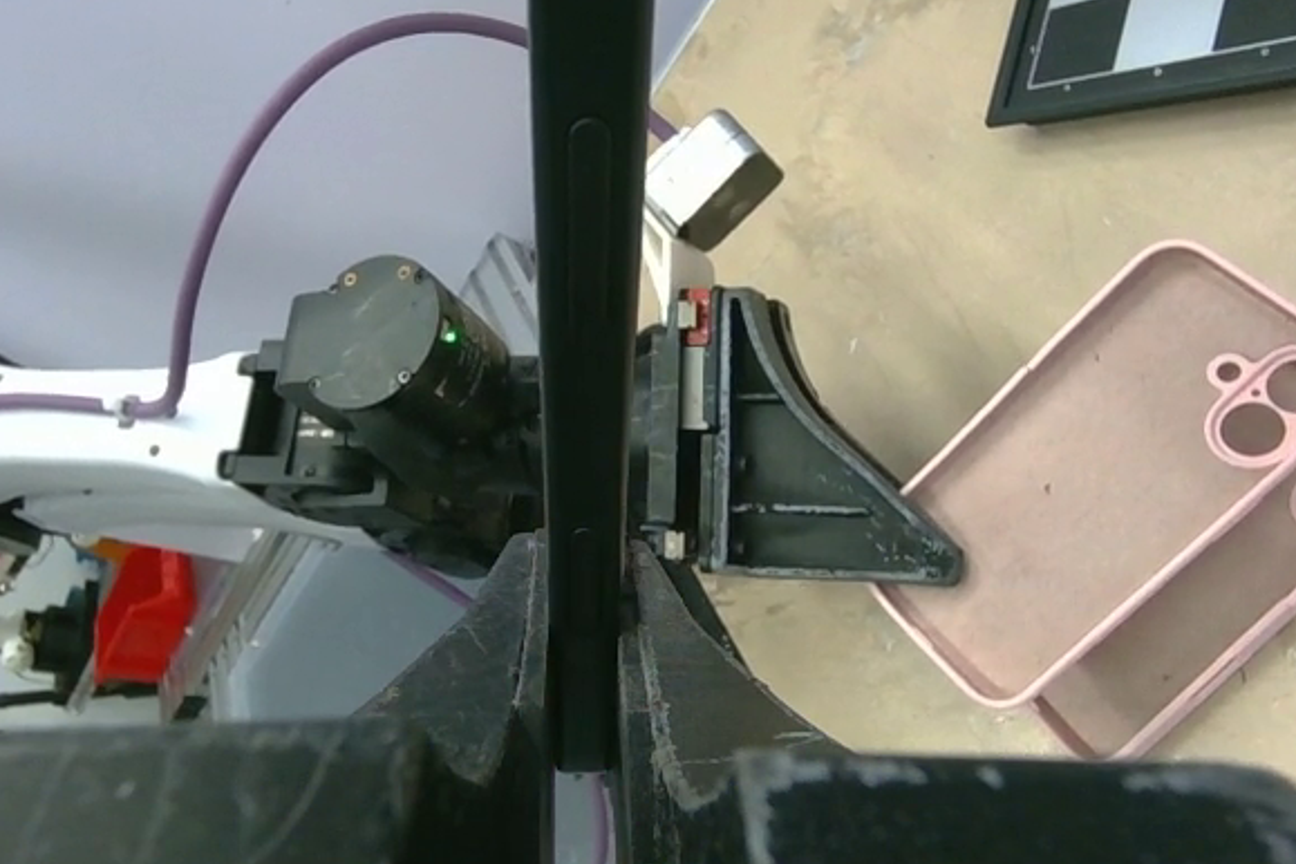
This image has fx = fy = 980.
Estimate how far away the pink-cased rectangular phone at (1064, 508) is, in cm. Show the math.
True size ≈ 15.2 cm
Endpoints: (922, 645), (1281, 301)
Size in pixels = √((1281 - 922)² + (645 - 301)²) = 497 px
Distance from the camera = focal length × true size / size in pixels = 980 × 15.2 / 497 = 30.0 cm
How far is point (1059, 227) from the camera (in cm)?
39.8
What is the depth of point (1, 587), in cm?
140.8
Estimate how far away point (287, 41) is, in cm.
62.8
